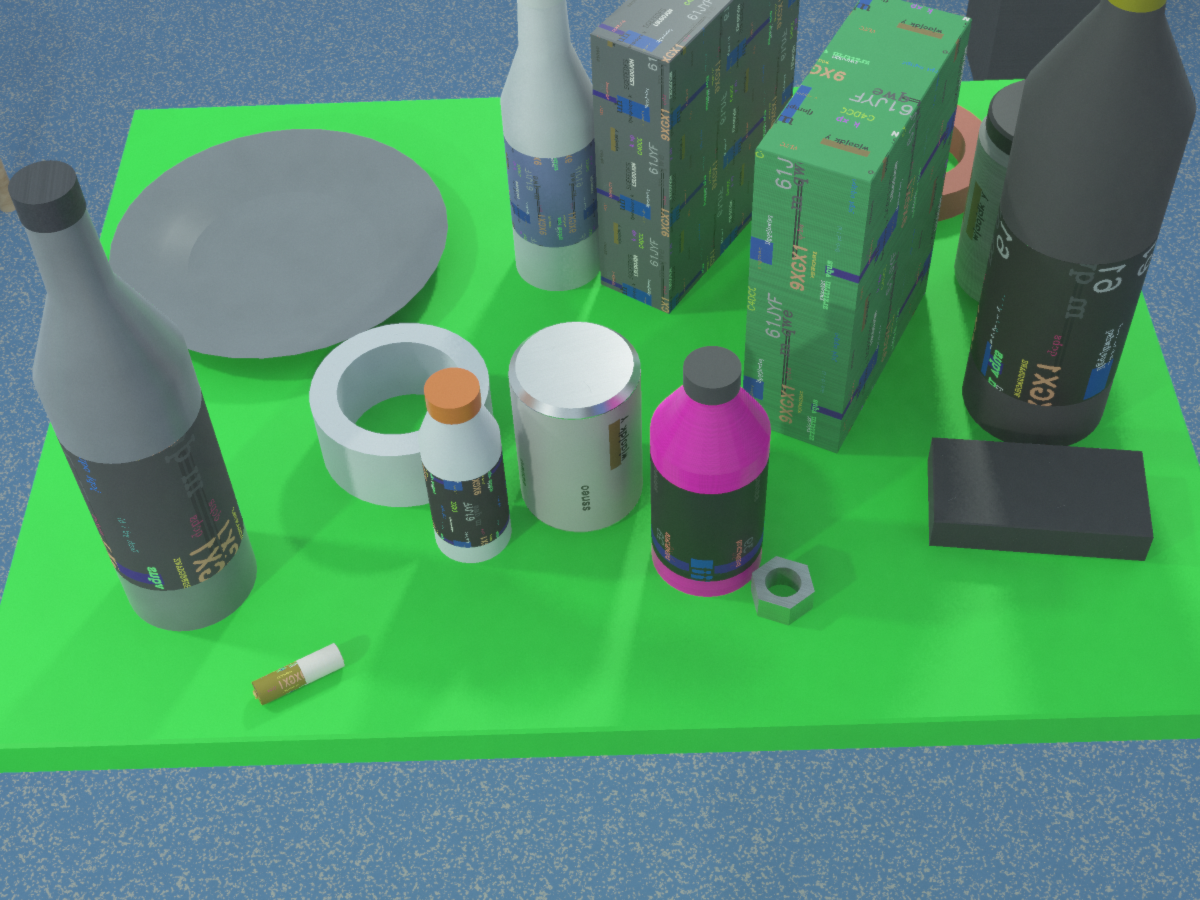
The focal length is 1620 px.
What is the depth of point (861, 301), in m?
0.912
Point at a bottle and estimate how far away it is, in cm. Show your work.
Location: (131, 419)
Endpoints: (51, 424), (191, 363)
Size in pixels = √((191 - 51)² + (424 - 363)²) = 153 px
Actual size ≈ 7.5 cm
Depth = focal length × actual size / size in pixels = 1620 × 7.5 / 153 = 79.4 cm
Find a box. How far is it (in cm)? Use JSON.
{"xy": [849, 214], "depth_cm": 85.6}
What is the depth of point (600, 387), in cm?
89.3
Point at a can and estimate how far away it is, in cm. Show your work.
Location: (578, 425)
Endpoints: (573, 322), (578, 531)
Size in pixels = √((578 - 573)² + (531 - 322)²) = 209 px
Actual size ≈ 12.5 cm
Depth = focal length × actual size / size in pixels = 1620 × 12.5 / 209 = 96.9 cm
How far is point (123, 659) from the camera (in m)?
0.918
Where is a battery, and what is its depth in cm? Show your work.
Location: (297, 674)
Endpoints: (254, 695), (340, 653)
Size in pixels = √((340 - 254)² + (695 - 653)²) = 96 px
Actual size ≈ 5.2 cm
Depth = focal length × actual size / size in pixels = 1620 × 5.2 / 96 = 87.8 cm
